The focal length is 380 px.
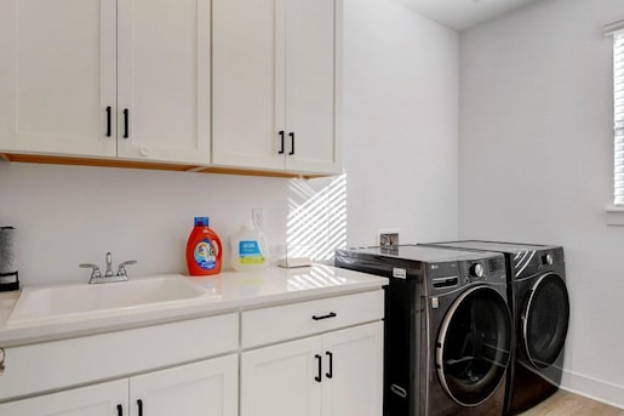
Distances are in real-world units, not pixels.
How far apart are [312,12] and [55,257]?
5.45ft

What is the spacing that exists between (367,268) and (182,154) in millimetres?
1151

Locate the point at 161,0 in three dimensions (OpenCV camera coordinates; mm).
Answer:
(-596, -816, 1487)

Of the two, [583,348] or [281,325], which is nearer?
[281,325]

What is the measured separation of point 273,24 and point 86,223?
1.24m

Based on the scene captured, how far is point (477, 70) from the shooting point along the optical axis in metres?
3.16

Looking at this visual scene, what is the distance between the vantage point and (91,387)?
1084 mm

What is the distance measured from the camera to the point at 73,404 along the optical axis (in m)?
1.05

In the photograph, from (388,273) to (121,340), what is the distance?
50.7 inches

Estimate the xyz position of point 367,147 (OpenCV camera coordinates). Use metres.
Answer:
(0.37, -0.41, 2.63)

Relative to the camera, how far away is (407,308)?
186 centimetres

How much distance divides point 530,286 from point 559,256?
1.43 ft

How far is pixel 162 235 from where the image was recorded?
5.89 ft

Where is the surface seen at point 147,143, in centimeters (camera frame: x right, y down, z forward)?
(-65, -25, 146)

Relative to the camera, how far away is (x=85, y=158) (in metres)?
1.38

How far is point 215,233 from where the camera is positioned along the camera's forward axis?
190 cm

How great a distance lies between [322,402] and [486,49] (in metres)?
2.84

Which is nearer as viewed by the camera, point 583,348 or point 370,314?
point 370,314

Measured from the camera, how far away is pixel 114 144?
1385mm

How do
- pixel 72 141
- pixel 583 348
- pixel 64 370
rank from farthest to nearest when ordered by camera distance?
pixel 583 348 > pixel 72 141 > pixel 64 370

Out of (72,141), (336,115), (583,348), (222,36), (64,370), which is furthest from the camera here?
(583,348)

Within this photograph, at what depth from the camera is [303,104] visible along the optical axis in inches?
75.7
